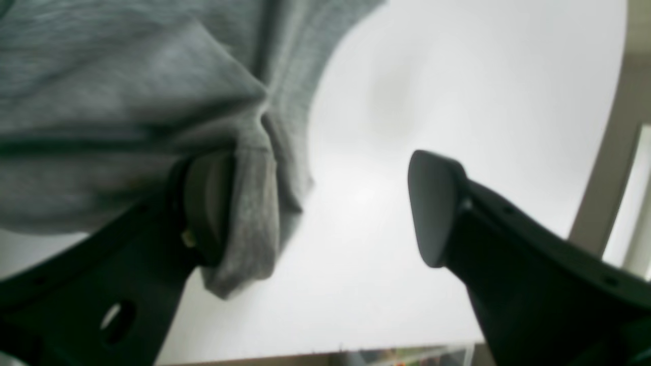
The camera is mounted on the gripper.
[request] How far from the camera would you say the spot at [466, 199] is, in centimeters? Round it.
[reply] That's 7 cm.
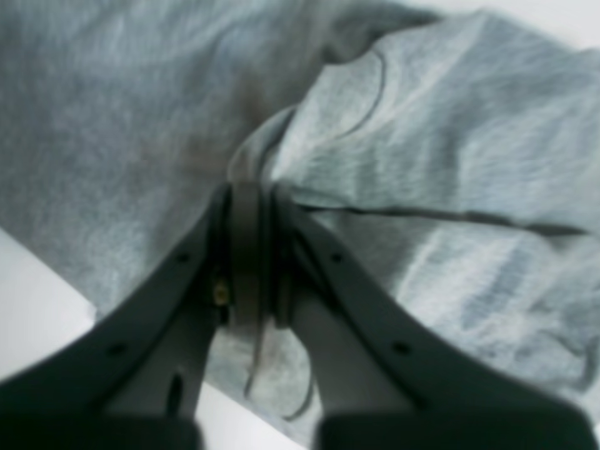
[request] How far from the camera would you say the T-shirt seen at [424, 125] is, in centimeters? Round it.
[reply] That's 22 cm.
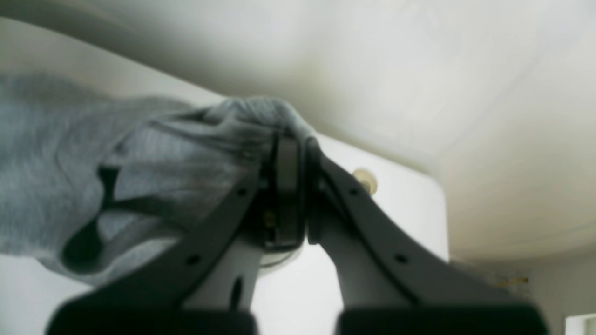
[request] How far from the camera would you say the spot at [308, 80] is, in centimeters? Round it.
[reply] That's 55 cm.
